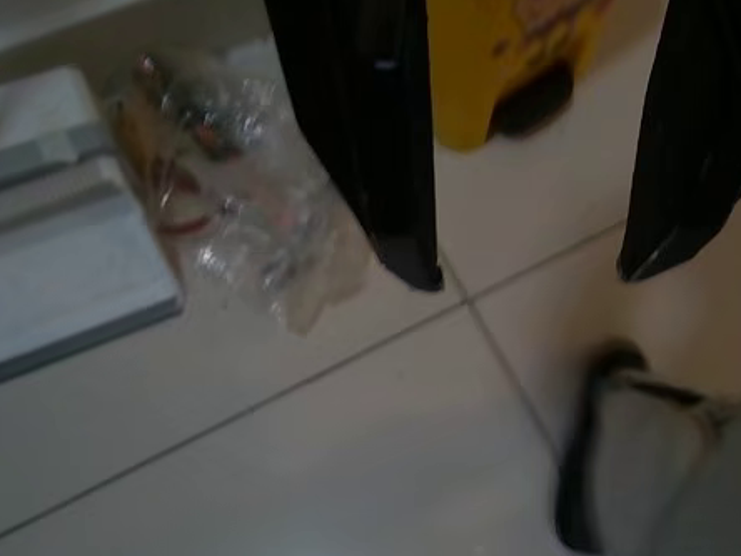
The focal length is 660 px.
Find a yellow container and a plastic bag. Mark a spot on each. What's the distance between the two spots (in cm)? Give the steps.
Yellow container: at (509, 17), depth ≈ 46.5 cm
Plastic bag: at (242, 196), depth ≈ 55.6 cm
Difference in the image plane ≈ 24.2 cm
Depth difference = 55.6 - 46.5 = 9.1 cm
Distance = sqrt(difference in the image plane^2 + depth difference^2) = sqrt(24.2^2 + 9.1^2) = 25.9 cm
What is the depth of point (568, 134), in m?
0.64
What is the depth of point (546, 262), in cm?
63.7
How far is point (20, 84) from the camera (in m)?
0.50
